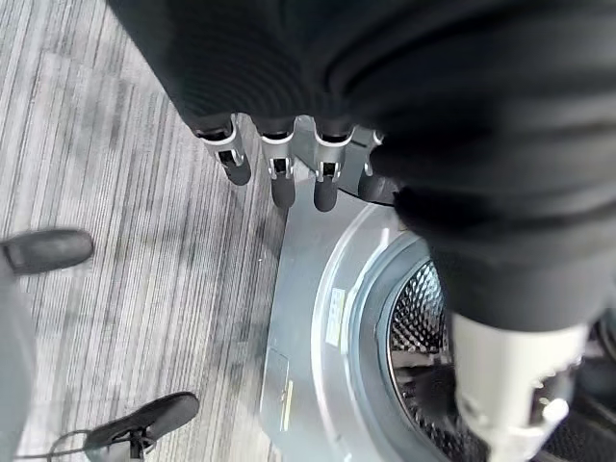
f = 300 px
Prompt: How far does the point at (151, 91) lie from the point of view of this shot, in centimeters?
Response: 52.8

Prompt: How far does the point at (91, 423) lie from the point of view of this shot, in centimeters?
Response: 50.9

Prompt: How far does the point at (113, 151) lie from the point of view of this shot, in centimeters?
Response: 50.3

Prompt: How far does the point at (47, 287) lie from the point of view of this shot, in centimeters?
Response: 46.9

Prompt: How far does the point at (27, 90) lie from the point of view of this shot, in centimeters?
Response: 44.5

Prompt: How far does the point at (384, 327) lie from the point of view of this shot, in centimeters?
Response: 42.8

